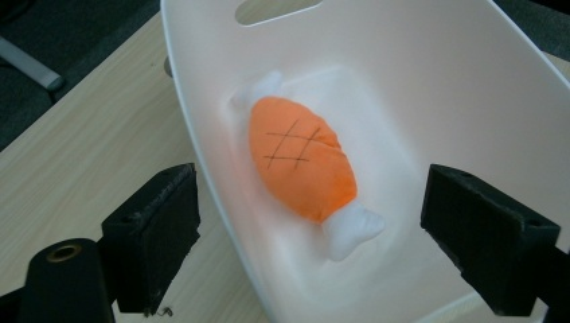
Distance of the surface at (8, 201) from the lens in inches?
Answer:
11.0 in.
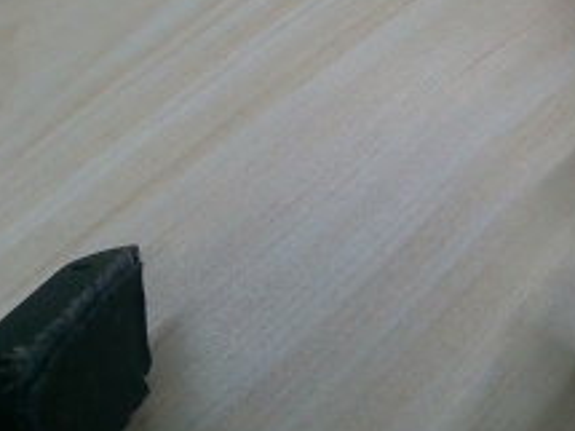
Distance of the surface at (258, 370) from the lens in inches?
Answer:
4.1 in.
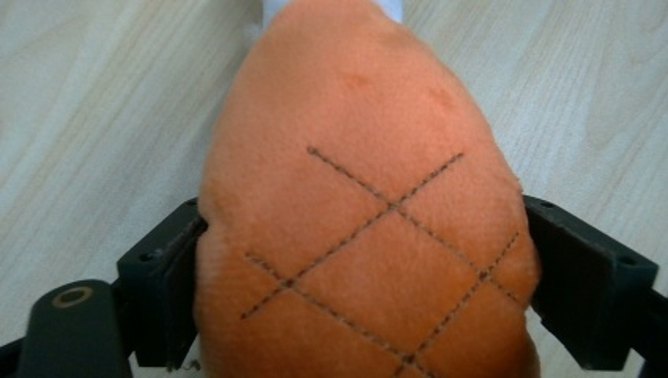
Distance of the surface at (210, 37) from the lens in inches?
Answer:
4.4 in.
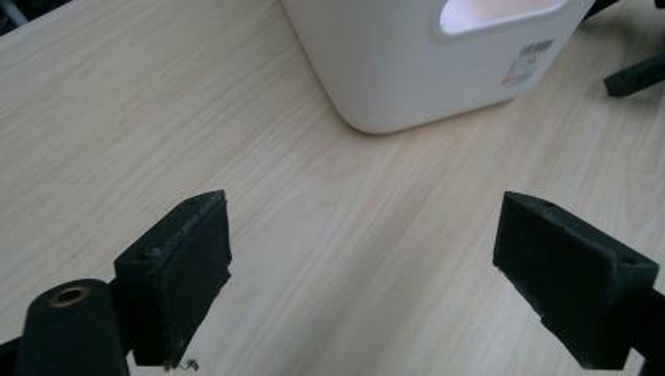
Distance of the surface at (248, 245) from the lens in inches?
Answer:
8.4 in.
